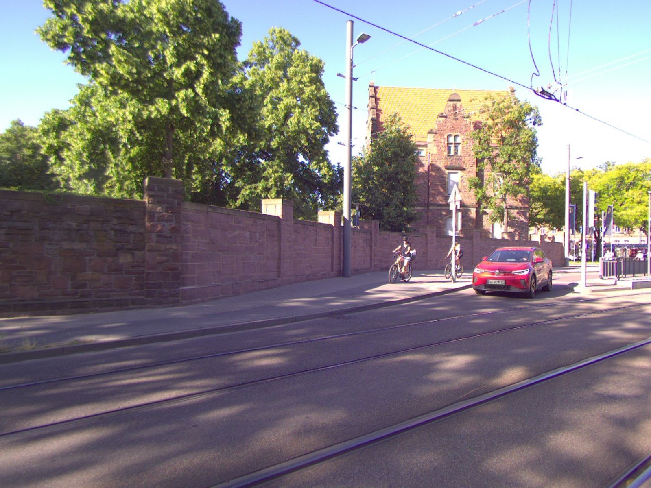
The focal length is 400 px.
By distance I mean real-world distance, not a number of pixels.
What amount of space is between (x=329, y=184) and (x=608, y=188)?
125ft

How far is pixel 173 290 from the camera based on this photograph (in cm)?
922

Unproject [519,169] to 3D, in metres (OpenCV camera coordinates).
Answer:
(18.51, -6.81, 37.15)

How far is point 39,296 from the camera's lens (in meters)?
8.14

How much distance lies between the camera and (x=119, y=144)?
15.4m

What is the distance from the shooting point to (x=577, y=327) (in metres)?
7.48

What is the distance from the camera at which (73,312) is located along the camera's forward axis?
8223 mm

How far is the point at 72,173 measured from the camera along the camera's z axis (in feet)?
49.8

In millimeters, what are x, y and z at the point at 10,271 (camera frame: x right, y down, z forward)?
(-5924, 490, 7958)

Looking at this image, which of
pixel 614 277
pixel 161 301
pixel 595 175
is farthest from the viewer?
pixel 595 175

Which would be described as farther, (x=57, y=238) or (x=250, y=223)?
(x=250, y=223)

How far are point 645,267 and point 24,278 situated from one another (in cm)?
2758

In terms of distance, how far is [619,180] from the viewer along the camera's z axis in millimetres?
51943

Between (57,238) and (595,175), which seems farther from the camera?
(595,175)

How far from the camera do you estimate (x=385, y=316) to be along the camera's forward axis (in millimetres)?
8702

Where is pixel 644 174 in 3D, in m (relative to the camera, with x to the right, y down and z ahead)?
(41.69, -8.73, 49.91)

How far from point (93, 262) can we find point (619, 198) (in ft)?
190

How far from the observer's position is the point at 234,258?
36.5 feet

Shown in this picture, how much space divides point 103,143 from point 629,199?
177 feet

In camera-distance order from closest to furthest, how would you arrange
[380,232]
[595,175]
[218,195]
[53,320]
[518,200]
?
[53,320] → [380,232] → [218,195] → [518,200] → [595,175]

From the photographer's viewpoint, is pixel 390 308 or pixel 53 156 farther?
pixel 53 156

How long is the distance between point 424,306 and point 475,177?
32.1m

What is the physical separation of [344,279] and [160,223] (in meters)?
7.43
